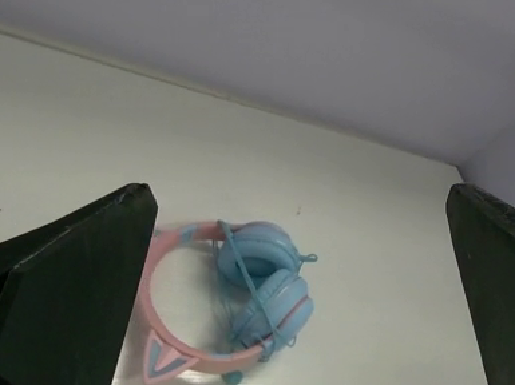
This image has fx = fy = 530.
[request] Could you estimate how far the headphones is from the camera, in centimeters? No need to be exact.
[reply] 56
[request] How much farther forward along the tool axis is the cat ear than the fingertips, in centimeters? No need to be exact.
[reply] 5
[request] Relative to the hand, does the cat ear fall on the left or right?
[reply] left
